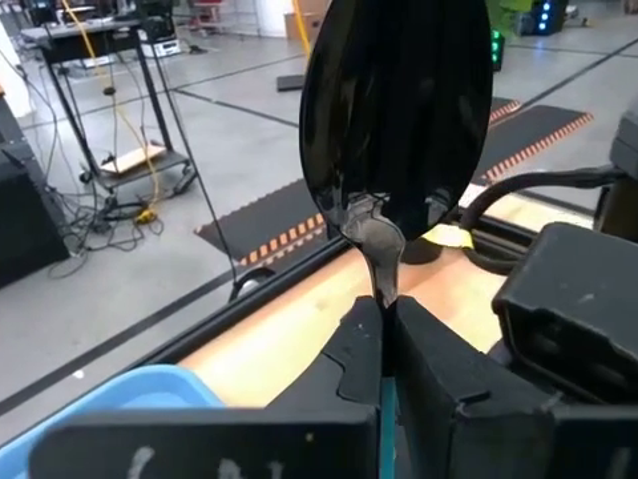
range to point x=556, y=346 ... 12 centimetres
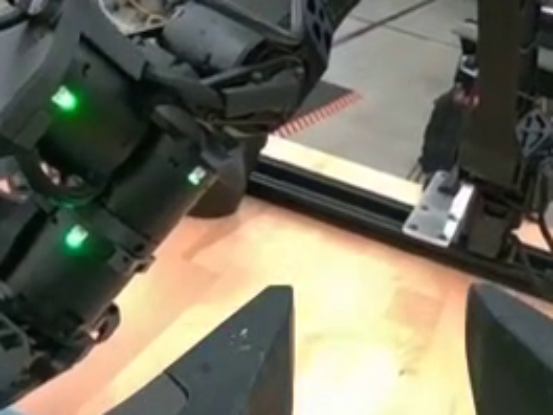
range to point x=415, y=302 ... 61 centimetres
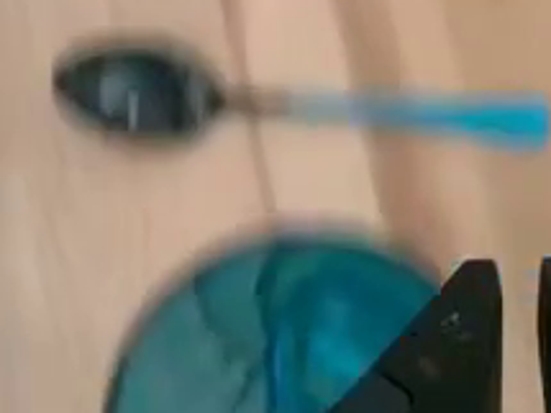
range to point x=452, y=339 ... 8 centimetres
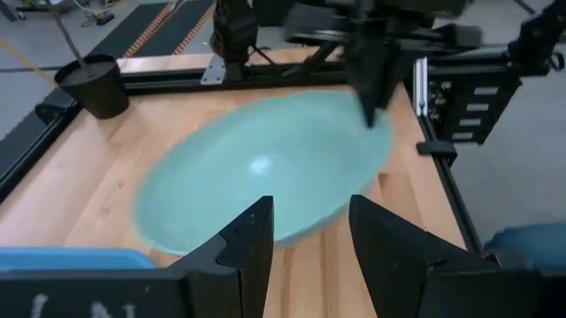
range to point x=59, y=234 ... 43 centimetres
